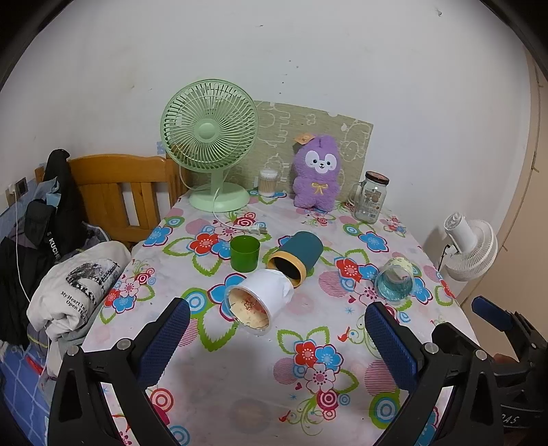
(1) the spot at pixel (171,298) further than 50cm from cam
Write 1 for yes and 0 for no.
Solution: 0
